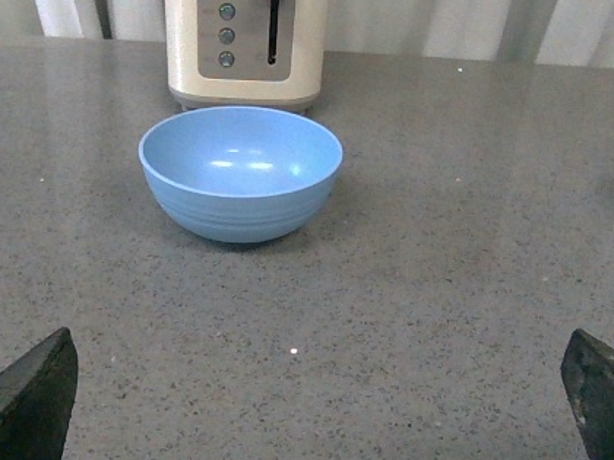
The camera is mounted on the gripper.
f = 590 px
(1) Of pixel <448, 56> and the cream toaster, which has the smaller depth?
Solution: The cream toaster.
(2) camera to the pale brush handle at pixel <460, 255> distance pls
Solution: Not in this picture.
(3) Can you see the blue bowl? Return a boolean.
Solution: True
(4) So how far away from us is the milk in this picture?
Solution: Can't see any milk.
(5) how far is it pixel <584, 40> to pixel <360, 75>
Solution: 29.6 cm.
